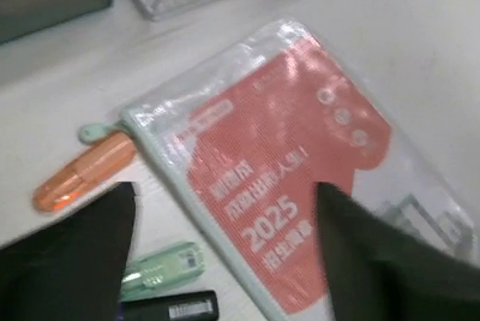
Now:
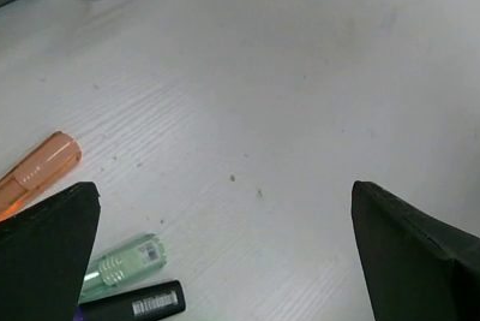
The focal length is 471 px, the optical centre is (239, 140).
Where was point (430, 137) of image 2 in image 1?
[464, 177]
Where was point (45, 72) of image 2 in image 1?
[104, 82]
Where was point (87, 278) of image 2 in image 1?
[128, 278]
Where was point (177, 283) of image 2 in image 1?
[212, 292]
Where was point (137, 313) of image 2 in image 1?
[173, 317]
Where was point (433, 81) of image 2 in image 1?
[469, 123]
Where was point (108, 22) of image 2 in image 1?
[165, 42]
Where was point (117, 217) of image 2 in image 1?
[160, 222]
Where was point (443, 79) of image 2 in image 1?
[479, 122]
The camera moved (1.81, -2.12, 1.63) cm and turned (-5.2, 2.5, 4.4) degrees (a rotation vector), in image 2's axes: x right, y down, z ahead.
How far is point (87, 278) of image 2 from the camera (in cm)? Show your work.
Match in image 1: (128, 278)
Lens distortion: small
Corrected for the turn = (128, 278) rotated by (5.2, -2.5, -4.4) degrees = (118, 243)
Shift in y = 243 − 278 = -35 px
Pixels from centre = 243 − 140 = 103 px
Depth = (focal length × move down − pixels from centre × move ahead) / shift = (471 × (-2.12) − 103 × 1.63) / (-35) = (-998.52 − 167.89) / (-35) = -1166.41 / (-35) = 33.3 cm
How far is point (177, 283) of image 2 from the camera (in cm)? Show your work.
Match in image 1: (212, 292)
Lens distortion: small
Corrected for the turn = (212, 292) rotated by (5.2, -2.5, -4.4) degrees = (202, 249)
Shift in y = 249 − 283 = -34 px
Pixels from centre = 249 − 140 = 109 px
Depth = (focal length × move down − pixels from centre × move ahead) / shift = (471 × (-2.12) − 109 × 1.63) / (-34) = (-998.52 − 177.67) / (-34) = -1176.19 / (-34) = 34.6 cm
